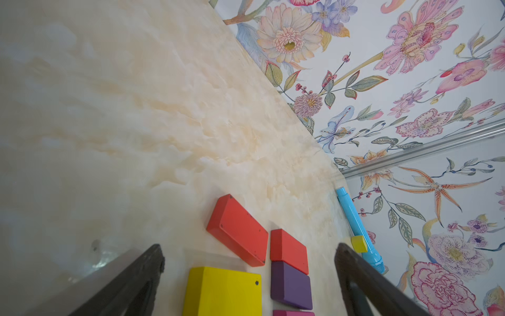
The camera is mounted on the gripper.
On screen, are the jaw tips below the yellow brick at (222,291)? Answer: no
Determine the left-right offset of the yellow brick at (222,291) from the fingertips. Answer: left: 1.8 centimeters
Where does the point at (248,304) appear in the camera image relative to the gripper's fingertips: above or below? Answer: below
